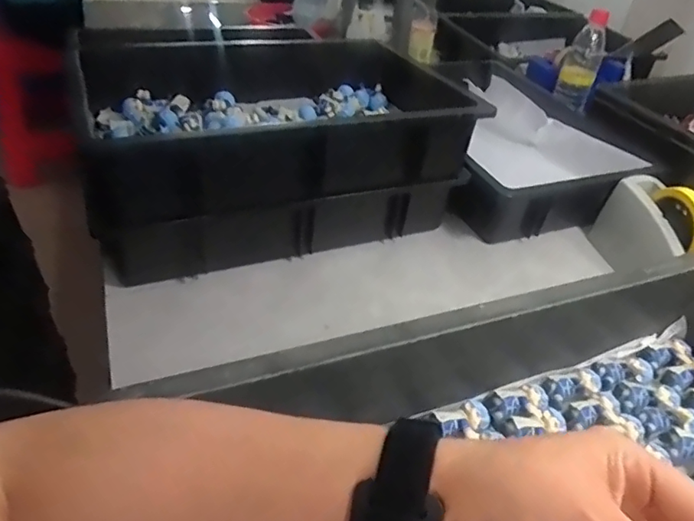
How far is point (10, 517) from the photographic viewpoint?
0.736 ft

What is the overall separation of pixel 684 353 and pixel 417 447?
0.455 meters

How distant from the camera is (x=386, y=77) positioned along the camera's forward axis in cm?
81.9

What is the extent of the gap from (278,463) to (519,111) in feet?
3.031

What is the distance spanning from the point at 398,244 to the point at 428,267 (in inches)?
2.42

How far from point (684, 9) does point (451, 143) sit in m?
2.225

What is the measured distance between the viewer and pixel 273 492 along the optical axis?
0.225m

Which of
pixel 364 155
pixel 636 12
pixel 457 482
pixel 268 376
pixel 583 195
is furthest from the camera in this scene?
pixel 636 12

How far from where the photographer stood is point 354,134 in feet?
1.820

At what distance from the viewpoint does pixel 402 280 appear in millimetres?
631

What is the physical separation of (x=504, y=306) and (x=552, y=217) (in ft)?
1.106

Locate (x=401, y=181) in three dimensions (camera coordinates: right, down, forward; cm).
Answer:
(6.6, -9.5, 64.7)

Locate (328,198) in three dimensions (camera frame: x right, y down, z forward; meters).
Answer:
(-0.021, -0.071, 0.613)

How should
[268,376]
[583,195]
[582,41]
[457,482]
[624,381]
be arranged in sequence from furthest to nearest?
[582,41], [583,195], [624,381], [268,376], [457,482]

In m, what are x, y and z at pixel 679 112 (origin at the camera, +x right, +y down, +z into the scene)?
(0.621, -0.276, 0.984)

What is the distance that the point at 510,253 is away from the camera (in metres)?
0.735

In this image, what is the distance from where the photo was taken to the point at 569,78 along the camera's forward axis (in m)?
0.968

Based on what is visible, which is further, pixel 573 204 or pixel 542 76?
pixel 542 76

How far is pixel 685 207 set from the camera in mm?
629

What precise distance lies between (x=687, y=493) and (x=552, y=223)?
0.584 meters

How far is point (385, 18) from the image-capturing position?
1304 mm

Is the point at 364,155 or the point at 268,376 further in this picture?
the point at 364,155

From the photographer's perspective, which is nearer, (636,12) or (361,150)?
(361,150)
